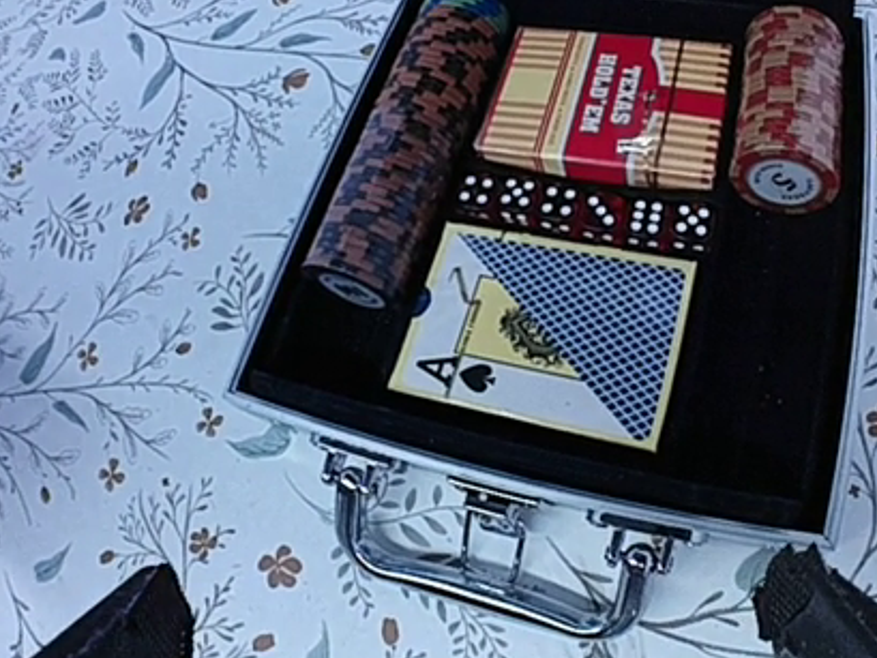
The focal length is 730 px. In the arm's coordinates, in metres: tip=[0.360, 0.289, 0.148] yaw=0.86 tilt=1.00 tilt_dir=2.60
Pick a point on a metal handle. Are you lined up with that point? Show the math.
Metal handle: at (517, 594)
Going straight down, the gripper lands at: (586, 618)
Gap right in the image ≈ -0.022 m
Gap up in the image ≈ 0.009 m
Image right, in the arm's axes = (cos(yaw), sin(yaw)) = (cos(0.86), sin(0.86)) = (0.652, 0.758)
Image up, in the arm's axes = (-sin(yaw), cos(yaw)) = (-0.758, 0.652)
Move = gap right × image right + gap up × image up = -0.022 × (0.652, 0.758) + 0.009 × (-0.758, 0.652) = (-0.021, -0.011) m
Target = tip + move = (0.360, 0.289) + (-0.021, -0.011) = (0.339, 0.278) m
Distance to move = √((-0.021)² + (-0.011)²) = 0.024 m
Lined up (within 0.02 m)? 0.024 ≥ 0.02, so no
